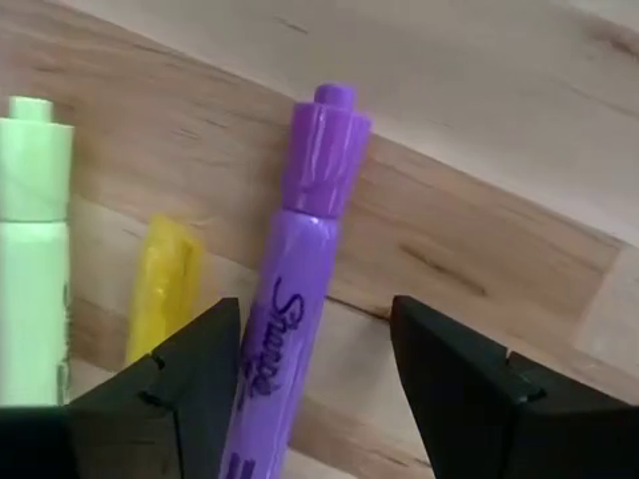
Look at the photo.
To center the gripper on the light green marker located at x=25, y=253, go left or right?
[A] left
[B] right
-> A
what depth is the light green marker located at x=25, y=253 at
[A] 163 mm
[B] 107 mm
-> B
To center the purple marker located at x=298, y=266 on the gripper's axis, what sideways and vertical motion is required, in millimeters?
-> Left 6 mm, up 16 mm.
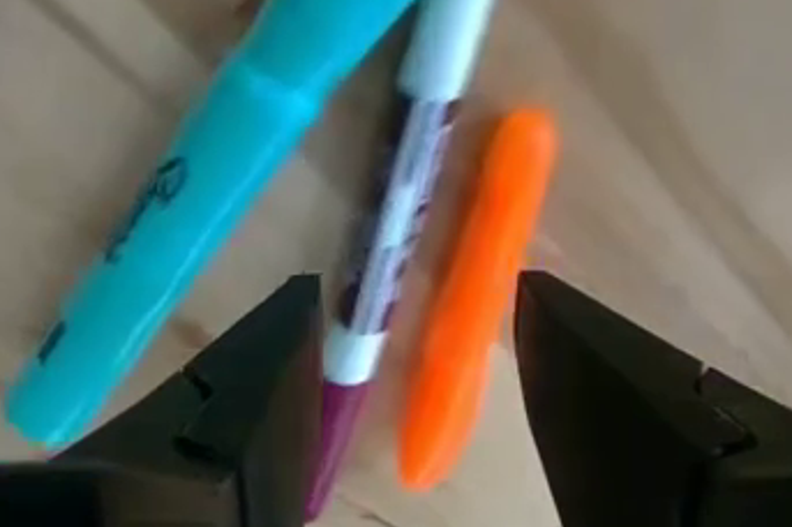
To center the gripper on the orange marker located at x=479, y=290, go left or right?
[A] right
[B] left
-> A
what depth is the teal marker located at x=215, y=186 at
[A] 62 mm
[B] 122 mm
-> B
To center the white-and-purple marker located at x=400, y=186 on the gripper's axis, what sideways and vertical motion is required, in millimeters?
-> Left 3 mm, up 9 mm.
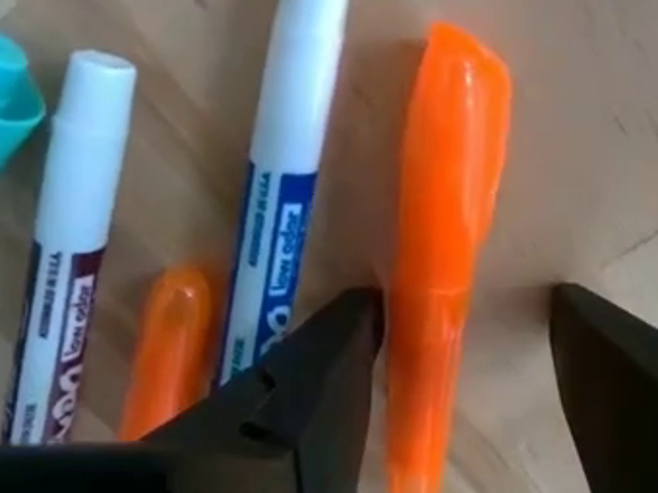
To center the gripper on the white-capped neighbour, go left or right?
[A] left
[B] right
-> A
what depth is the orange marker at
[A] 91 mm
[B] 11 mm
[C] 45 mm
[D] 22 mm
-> A
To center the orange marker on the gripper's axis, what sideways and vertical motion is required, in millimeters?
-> Left 6 mm, up 19 mm.
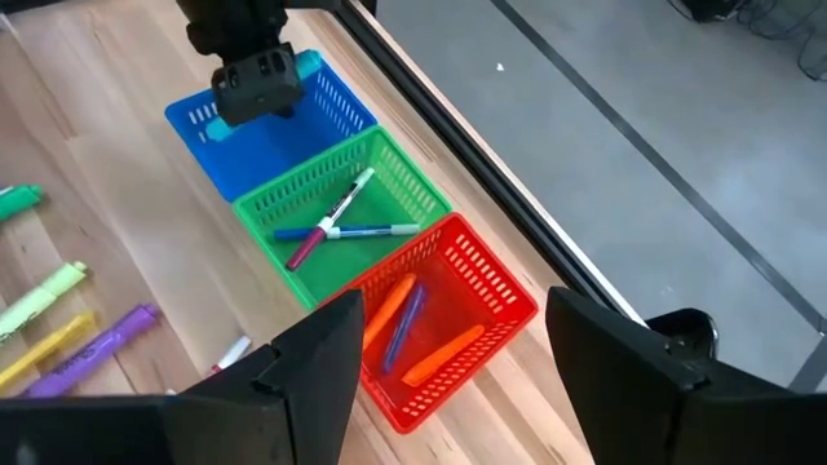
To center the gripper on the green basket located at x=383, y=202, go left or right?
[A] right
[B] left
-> B
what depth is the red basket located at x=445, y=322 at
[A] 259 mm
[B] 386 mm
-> B
